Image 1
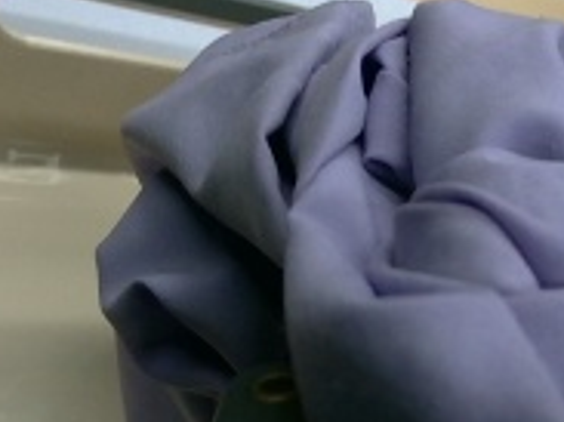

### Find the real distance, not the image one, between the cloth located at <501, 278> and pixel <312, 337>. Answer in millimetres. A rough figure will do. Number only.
21

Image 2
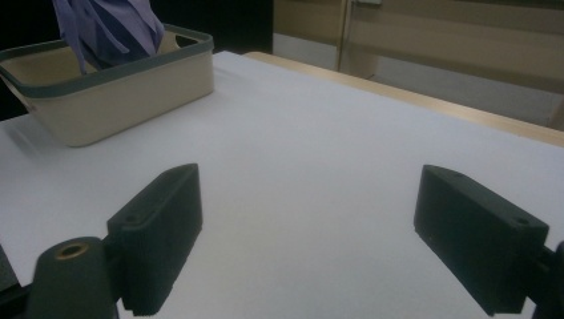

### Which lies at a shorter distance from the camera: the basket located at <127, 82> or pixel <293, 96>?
basket located at <127, 82>

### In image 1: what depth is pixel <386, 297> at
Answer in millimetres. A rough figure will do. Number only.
68

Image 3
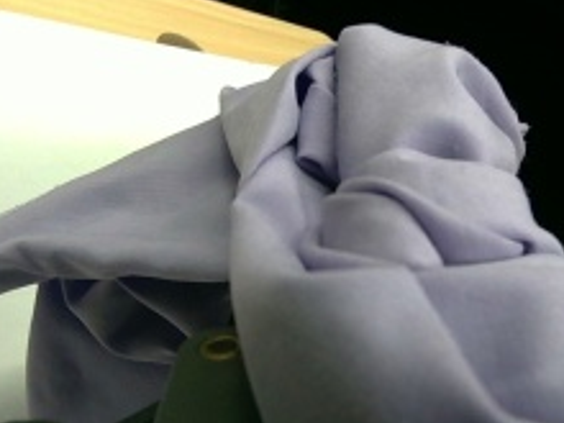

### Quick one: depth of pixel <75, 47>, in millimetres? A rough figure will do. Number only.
372

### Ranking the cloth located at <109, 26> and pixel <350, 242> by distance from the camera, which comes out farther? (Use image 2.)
cloth located at <109, 26>

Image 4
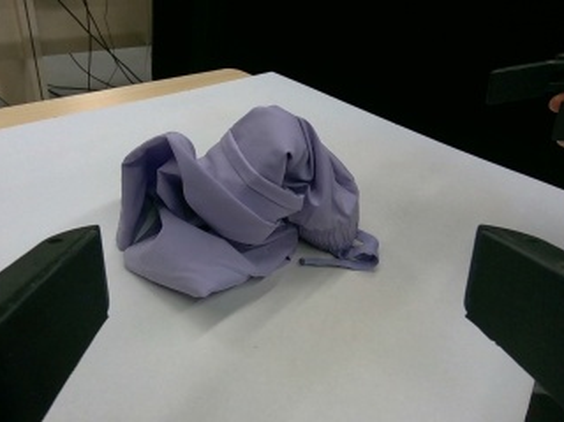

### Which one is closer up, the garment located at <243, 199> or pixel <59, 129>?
garment located at <243, 199>

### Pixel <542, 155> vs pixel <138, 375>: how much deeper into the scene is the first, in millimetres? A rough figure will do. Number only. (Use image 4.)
759

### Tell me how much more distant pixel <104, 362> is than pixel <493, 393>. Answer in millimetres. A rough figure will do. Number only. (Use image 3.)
101

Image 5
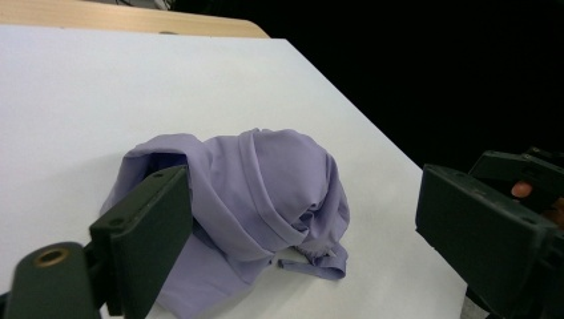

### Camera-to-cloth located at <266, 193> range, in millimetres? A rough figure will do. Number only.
175

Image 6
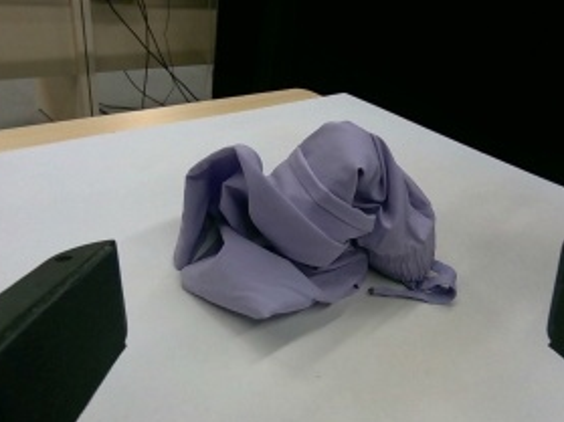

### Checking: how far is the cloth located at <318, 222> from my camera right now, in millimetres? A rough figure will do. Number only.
269

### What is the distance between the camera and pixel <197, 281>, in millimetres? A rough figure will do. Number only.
287

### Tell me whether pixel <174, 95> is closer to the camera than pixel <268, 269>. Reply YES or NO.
NO

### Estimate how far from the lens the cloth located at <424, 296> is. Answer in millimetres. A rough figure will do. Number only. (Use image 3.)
66

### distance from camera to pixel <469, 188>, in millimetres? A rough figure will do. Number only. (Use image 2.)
81

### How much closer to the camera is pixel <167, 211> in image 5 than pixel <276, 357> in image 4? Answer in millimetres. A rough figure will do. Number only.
159

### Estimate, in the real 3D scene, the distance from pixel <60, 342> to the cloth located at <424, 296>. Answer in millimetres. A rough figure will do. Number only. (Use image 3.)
127

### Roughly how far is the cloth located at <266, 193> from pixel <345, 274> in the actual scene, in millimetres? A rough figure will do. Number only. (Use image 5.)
140

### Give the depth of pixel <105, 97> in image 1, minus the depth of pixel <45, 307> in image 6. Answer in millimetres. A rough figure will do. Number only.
210

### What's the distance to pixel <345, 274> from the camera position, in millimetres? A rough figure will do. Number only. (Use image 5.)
264

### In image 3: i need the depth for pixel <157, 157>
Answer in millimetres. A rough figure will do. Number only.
128

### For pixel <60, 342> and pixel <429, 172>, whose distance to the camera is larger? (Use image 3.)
pixel <60, 342>

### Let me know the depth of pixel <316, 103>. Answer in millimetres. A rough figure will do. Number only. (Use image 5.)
481

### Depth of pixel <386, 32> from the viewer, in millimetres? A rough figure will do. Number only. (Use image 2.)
1037

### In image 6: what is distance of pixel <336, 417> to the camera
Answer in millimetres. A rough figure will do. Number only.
233

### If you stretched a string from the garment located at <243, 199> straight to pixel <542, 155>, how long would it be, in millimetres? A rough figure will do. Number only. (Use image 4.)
983

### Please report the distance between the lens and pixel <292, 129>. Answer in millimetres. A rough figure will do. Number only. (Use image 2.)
411

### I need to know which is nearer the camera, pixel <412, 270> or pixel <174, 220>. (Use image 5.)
pixel <174, 220>

